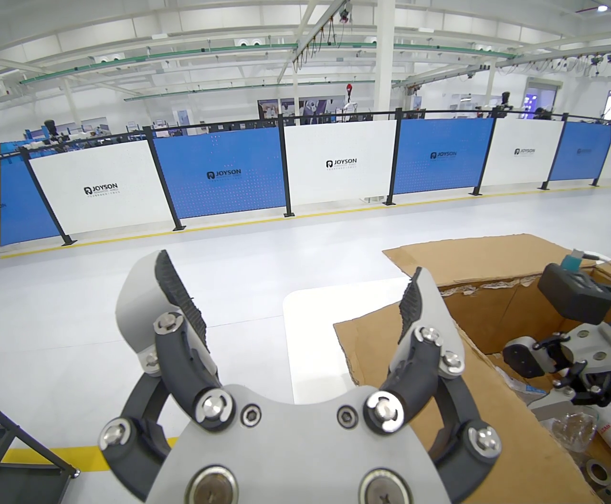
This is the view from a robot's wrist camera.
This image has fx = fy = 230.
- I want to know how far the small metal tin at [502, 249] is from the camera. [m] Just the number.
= Not found.
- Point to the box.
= [468, 257]
